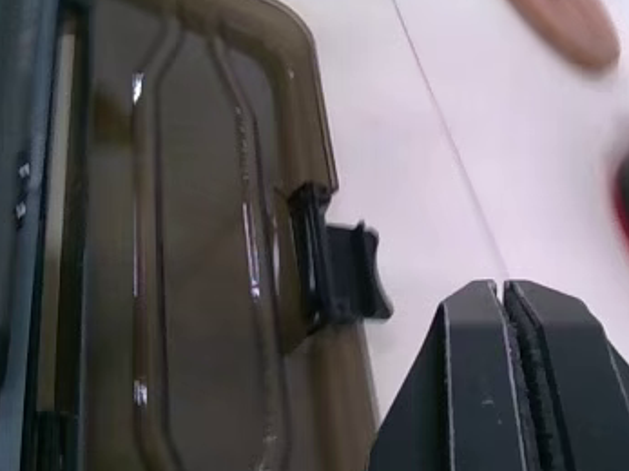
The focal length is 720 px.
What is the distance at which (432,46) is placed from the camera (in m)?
0.403

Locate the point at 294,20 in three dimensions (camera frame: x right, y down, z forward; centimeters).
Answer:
(-0.7, -8.7, 29.5)

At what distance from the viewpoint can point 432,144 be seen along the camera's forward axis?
352mm

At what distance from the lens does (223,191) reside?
0.231 meters

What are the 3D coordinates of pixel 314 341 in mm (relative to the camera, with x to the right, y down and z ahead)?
(0, 33, 222)

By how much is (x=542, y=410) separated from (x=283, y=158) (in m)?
0.197

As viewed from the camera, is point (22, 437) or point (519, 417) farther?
point (22, 437)

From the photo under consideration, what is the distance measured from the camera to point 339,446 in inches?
8.16

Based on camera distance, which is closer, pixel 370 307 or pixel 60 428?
pixel 60 428

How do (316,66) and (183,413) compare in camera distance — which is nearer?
(183,413)

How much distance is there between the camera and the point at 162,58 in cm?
24.5

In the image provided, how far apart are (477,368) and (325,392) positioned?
14.8 cm

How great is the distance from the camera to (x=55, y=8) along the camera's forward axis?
0.226 m

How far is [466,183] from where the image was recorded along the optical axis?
354mm

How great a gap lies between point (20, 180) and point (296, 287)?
3.34 inches

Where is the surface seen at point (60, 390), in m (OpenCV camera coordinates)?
(-0.057, 0.035, 0.167)

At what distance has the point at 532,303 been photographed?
0.079 m

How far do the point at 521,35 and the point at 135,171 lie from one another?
363 millimetres

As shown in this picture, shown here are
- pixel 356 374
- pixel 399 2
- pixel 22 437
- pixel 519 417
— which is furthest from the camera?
pixel 399 2

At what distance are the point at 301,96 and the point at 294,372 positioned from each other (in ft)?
0.371

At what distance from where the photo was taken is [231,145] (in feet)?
0.802

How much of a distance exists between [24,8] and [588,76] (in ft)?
1.442

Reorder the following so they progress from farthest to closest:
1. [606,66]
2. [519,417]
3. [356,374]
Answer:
1. [606,66]
2. [356,374]
3. [519,417]
